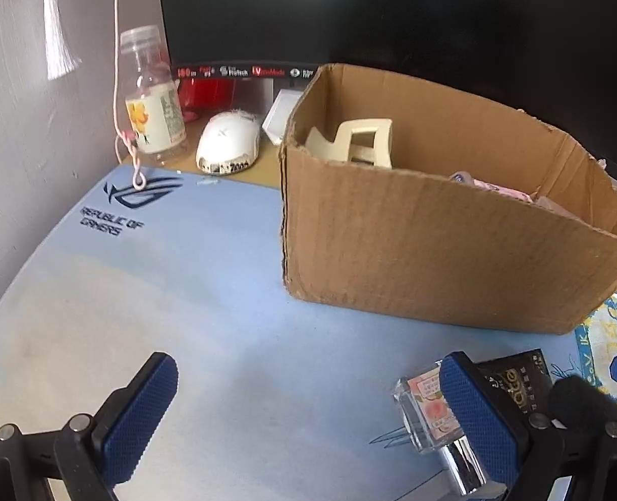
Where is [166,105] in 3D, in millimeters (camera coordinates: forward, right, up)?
(261, -139, 145)

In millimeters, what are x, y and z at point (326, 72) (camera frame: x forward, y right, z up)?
(211, 14, 136)

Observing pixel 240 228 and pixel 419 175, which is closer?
pixel 419 175

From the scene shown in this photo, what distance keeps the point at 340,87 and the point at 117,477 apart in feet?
0.88

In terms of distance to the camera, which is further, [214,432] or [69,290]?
[69,290]

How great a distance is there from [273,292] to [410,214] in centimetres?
10.8

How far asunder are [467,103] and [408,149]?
0.229 feet

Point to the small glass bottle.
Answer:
(430, 415)

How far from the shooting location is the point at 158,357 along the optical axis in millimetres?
97

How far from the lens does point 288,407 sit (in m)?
0.15

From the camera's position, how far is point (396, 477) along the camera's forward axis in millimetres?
123

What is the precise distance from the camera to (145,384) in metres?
0.08

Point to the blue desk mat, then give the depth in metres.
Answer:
(223,299), 0.193 metres

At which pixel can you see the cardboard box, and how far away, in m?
(440, 248), 0.132 m

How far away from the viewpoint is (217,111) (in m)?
0.39

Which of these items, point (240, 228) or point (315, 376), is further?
point (240, 228)

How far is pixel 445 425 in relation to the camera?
0.402 feet

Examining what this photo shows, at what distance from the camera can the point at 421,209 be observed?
118 millimetres

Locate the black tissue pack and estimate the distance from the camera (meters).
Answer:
(515, 379), 0.139 meters

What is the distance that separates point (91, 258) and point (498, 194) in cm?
27.2

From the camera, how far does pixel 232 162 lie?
28.1 cm
